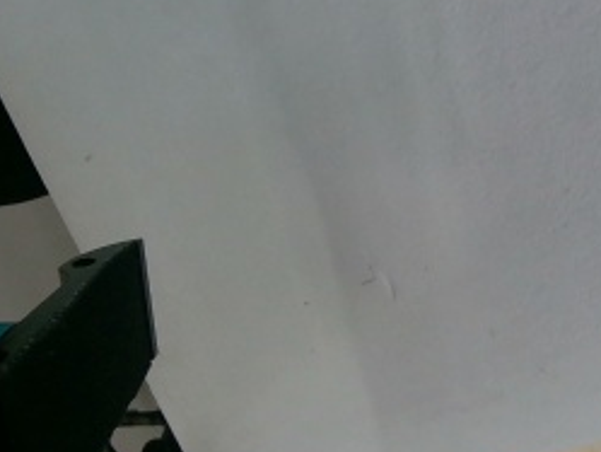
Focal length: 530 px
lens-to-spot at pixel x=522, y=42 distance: 17 cm
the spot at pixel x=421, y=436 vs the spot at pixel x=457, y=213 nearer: the spot at pixel x=457, y=213
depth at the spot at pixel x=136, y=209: 20 cm
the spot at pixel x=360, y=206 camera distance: 19 cm
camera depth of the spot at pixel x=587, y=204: 18 cm
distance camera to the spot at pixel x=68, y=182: 19 cm
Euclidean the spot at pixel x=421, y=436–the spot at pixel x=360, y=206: 11 cm
